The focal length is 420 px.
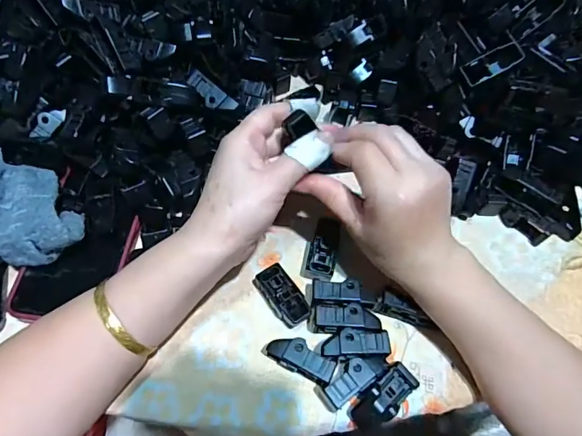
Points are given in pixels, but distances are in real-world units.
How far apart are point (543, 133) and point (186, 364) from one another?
0.358m

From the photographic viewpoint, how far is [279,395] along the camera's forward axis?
11.78 inches

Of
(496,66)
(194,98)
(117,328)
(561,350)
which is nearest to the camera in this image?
(117,328)

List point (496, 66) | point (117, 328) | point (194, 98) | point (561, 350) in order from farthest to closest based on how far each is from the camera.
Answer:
point (496, 66), point (194, 98), point (561, 350), point (117, 328)

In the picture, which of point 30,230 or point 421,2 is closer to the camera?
point 30,230

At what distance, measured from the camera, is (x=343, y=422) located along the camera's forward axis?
0.973 feet

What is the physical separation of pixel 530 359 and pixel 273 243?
20.1 centimetres

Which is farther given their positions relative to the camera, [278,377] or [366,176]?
[278,377]

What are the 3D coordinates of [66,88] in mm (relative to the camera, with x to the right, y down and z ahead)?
(-197, -114, 362)

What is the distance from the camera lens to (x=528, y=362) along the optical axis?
294 millimetres

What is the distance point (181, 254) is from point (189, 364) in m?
0.099

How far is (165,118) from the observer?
337 millimetres

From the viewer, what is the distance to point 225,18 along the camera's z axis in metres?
0.374

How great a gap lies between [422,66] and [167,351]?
33.2 centimetres

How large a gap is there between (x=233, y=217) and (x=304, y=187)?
6.3cm

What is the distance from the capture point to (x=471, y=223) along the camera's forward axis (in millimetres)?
386

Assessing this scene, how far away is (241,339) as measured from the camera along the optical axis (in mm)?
316

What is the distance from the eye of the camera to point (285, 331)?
0.321m

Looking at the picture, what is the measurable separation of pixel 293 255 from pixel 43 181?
0.208 meters

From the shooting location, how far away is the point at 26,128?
1.144 feet

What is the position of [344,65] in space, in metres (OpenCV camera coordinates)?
(0.053, -0.152, 0.425)

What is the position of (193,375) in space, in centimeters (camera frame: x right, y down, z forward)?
(-7.0, 11.3, 29.9)

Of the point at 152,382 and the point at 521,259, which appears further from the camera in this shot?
the point at 521,259
